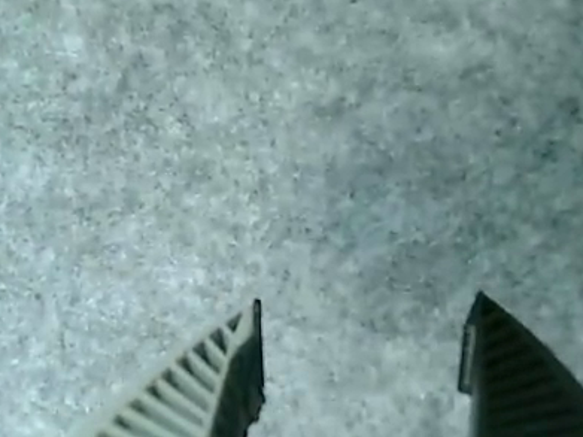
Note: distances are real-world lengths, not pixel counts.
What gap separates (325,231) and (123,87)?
54 millimetres

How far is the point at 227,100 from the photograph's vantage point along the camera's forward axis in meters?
0.142

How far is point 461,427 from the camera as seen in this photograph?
0.139 meters

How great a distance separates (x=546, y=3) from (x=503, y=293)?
55 mm

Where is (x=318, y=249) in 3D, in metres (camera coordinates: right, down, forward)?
(0.006, 0.007, 0.142)

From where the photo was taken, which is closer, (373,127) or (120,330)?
(373,127)

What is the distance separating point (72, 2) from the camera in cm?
14.9

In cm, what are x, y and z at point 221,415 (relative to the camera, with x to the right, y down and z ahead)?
(-1.0, 2.9, 9.8)

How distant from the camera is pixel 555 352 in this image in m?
0.132

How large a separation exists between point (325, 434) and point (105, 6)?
0.104m

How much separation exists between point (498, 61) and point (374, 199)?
35 mm

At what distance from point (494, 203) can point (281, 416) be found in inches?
2.63

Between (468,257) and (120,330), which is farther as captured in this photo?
(120,330)

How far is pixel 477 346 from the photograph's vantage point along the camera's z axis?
10.9 cm

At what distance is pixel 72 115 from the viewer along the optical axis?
154 mm

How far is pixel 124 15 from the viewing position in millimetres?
146

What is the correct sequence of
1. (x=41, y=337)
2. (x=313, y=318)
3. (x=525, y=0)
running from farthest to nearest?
1. (x=41, y=337)
2. (x=313, y=318)
3. (x=525, y=0)

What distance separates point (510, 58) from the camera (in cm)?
12.5

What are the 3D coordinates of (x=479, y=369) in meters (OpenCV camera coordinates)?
(0.029, 0.024, 0.104)

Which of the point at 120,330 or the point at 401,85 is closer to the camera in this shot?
the point at 401,85

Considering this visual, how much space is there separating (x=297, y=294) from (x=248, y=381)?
34 millimetres

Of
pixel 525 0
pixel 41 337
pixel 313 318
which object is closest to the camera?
pixel 525 0

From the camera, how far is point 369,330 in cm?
14.1
